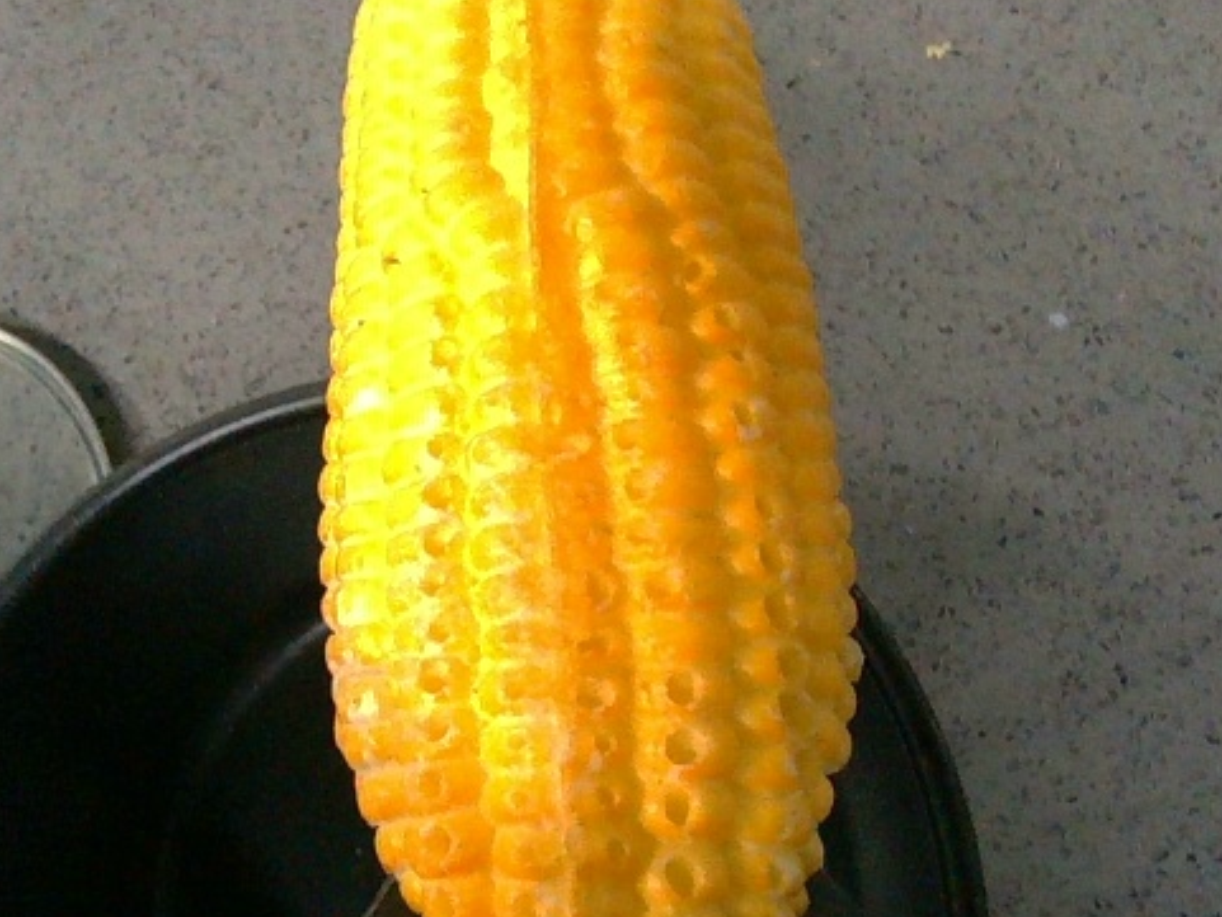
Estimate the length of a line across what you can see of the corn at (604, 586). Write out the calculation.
True span ≈ 4.3 cm
Edges: (323, 586), (852, 586)
Span in the image = 852 − 323 = 529 px
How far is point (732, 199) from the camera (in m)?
0.084
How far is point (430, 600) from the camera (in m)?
0.076
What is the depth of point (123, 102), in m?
0.297
